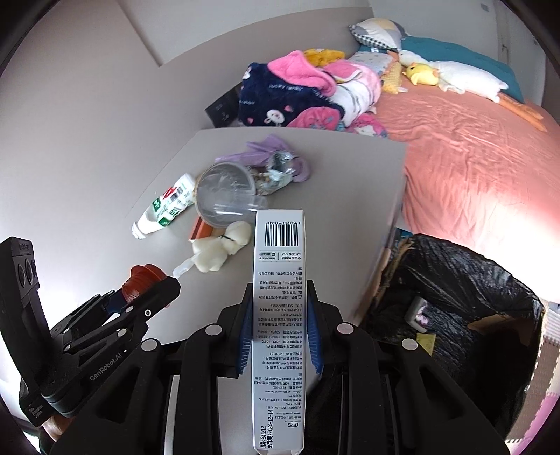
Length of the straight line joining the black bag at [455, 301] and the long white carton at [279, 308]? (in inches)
approx 15.7 inches
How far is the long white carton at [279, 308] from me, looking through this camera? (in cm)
10.1 centimeters from the camera.
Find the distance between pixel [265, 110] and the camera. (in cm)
About 47.6 centimeters.
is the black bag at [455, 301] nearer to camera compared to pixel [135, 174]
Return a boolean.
true
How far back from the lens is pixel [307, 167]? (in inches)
10.5 inches or so.
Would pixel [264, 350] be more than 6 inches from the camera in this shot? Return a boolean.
false
